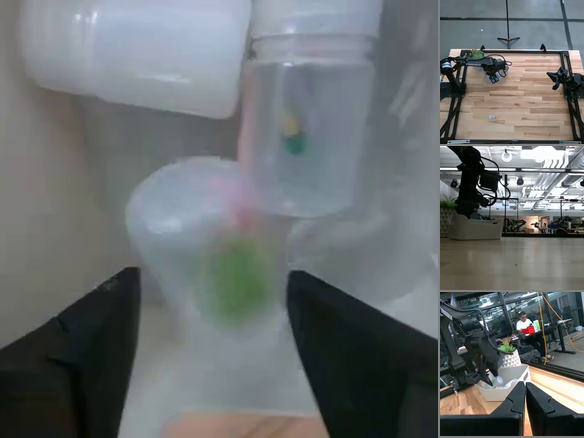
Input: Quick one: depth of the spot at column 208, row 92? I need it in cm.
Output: About 10.1 cm
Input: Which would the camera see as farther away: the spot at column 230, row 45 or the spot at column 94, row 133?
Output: The spot at column 94, row 133
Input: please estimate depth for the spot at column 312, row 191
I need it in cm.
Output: About 10.6 cm
